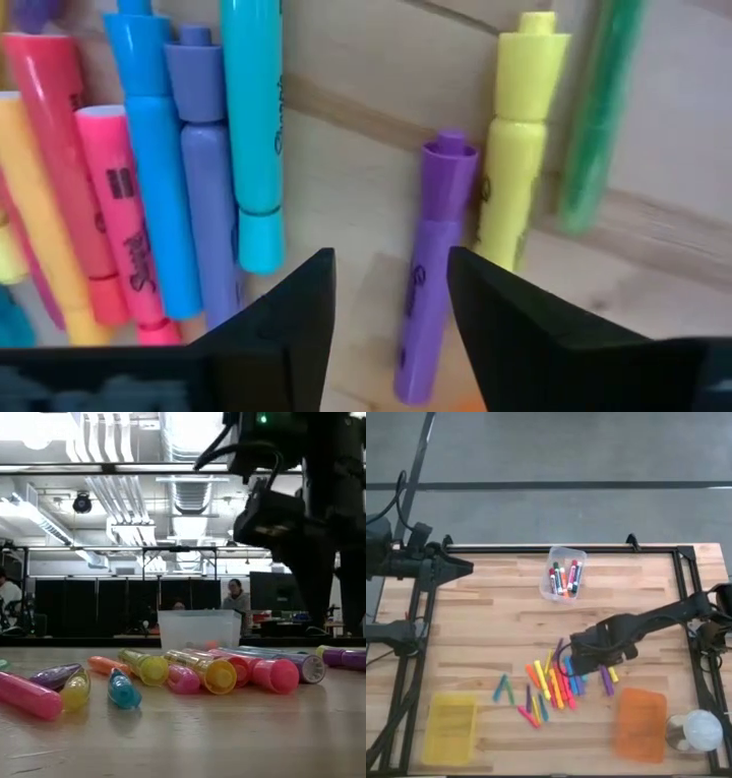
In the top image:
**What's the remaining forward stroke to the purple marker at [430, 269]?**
Projected onto the approach axis, the distance from the fingertips to the purple marker at [430, 269] comes to 0.9in.

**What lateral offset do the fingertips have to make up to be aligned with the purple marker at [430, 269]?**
The left/right displacement of the purple marker at [430, 269] relative to the tool tip is 0.5in right.

